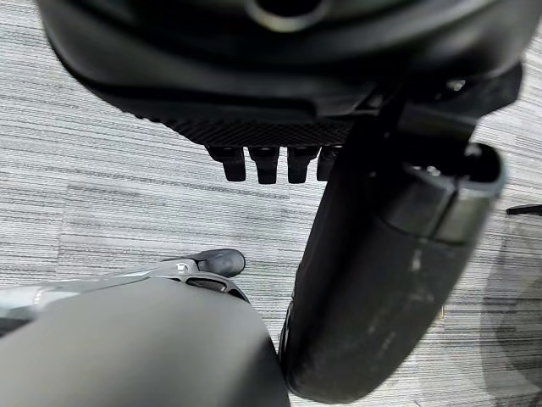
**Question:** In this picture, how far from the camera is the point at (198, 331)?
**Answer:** 11.3 cm

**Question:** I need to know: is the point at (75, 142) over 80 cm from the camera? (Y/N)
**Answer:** N

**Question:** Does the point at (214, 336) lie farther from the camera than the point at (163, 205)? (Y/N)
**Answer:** N

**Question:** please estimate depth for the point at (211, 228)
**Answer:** 57.4 cm

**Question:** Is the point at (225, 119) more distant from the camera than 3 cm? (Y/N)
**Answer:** Y

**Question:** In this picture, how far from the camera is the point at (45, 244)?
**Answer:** 50.6 cm

